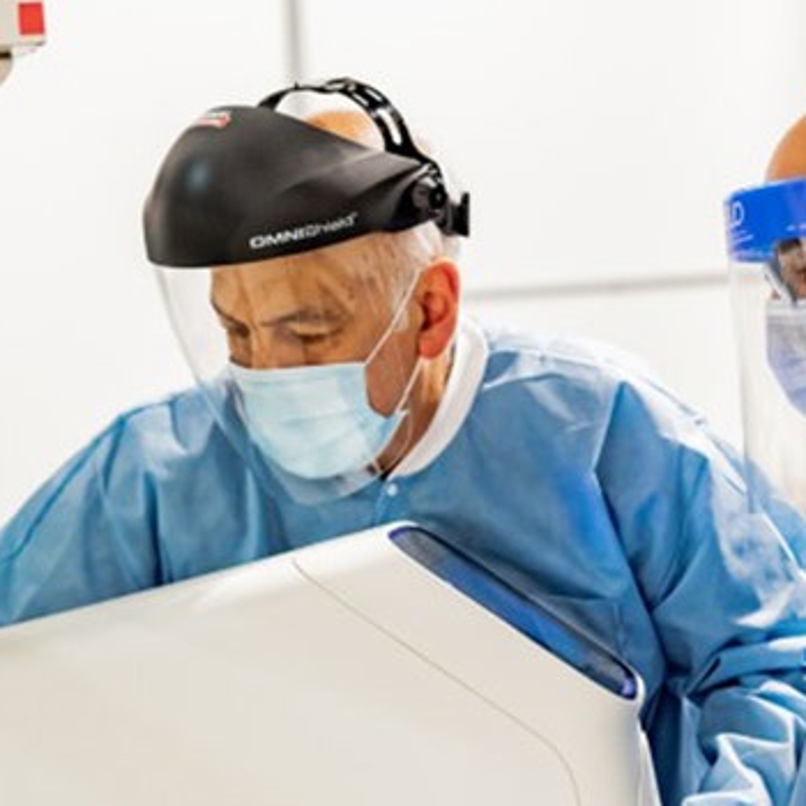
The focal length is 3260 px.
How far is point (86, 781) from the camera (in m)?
2.00
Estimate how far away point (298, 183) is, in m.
2.18
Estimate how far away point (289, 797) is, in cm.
199.9
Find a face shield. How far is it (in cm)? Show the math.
Pixel: (298, 286)
Edge pixels: (275, 97), (330, 498)
Size in the image = √((330 − 275)² + (498 − 97)²) = 405 px
True size ≈ 27.7 cm
Depth = focal length × true size ÷ size in the image = 3260 × 27.7 ÷ 405 = 223.0 cm
